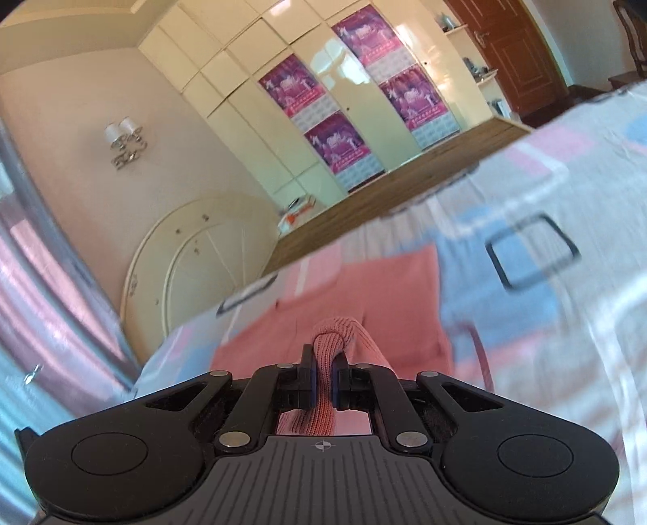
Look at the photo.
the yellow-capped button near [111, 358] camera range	no yellow-capped button in view
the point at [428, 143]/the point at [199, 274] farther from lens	the point at [428, 143]
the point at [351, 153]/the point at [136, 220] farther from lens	the point at [351, 153]
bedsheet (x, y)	[566, 323]
